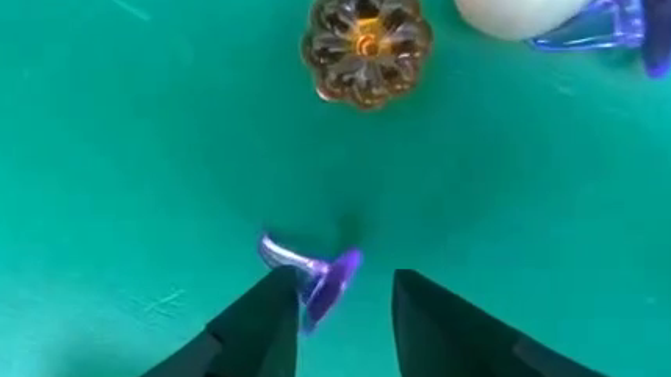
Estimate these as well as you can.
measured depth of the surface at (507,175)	10.1 cm
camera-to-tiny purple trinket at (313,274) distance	10.6 cm
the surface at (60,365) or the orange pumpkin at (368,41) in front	The orange pumpkin at (368,41)
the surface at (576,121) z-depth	9.7 cm
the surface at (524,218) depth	10.3 cm
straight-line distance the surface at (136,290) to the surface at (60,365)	3.2 cm
